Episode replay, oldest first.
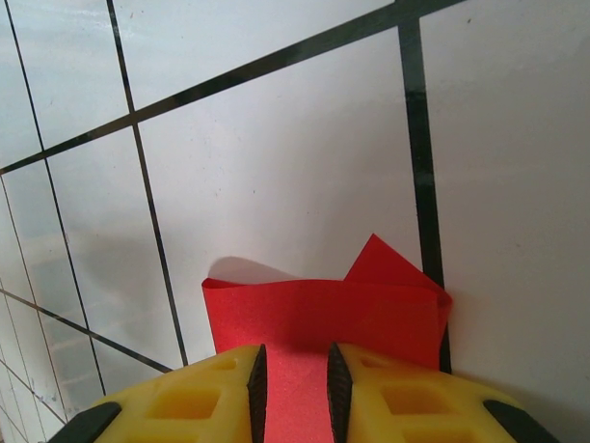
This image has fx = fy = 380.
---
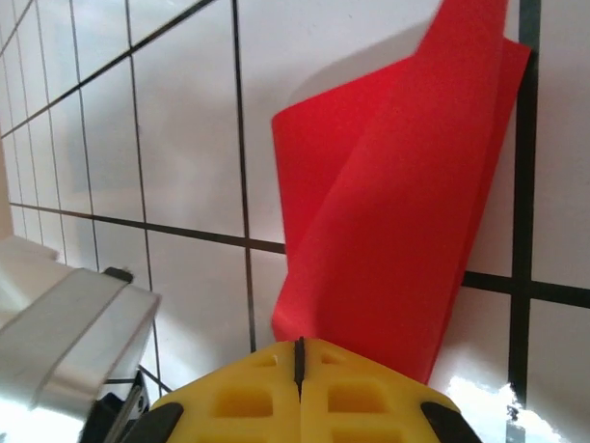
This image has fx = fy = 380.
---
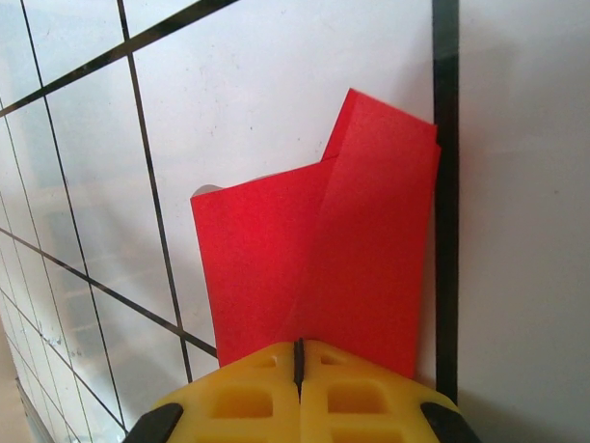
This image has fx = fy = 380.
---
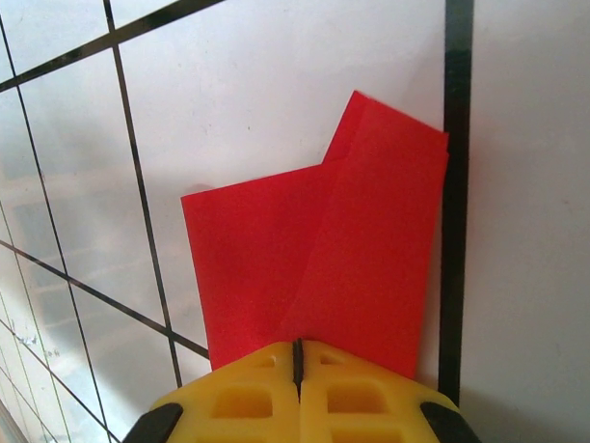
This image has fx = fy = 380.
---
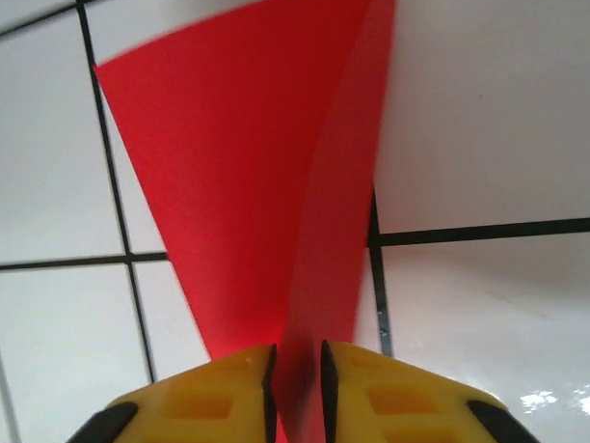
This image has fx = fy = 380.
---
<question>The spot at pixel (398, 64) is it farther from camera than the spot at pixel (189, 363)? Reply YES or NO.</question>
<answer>NO</answer>
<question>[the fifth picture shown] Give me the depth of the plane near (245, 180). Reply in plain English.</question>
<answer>It's about 0.125 m away.</answer>
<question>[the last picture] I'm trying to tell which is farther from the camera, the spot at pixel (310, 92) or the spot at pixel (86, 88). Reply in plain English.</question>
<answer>The spot at pixel (86, 88) is the farther one.</answer>
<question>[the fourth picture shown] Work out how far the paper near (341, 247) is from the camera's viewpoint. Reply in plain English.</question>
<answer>0.072 m.</answer>
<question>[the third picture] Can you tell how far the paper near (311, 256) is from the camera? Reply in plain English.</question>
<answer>I'd estimate 0.078 m.</answer>
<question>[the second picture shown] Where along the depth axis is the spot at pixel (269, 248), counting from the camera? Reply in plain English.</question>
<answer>Approximately 0.146 m.</answer>
